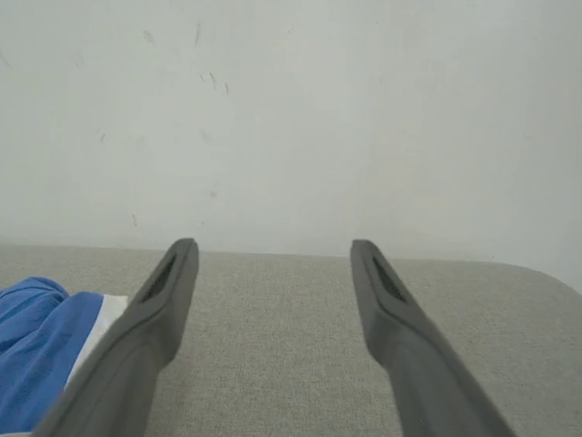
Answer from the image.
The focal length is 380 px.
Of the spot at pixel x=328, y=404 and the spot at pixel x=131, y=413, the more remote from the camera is the spot at pixel x=328, y=404.
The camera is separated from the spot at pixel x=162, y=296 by 8.7 cm.
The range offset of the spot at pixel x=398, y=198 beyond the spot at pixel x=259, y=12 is 11.1 cm.
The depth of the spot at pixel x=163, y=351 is 8.6 cm.
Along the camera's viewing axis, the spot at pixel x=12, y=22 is 45.8 cm out.
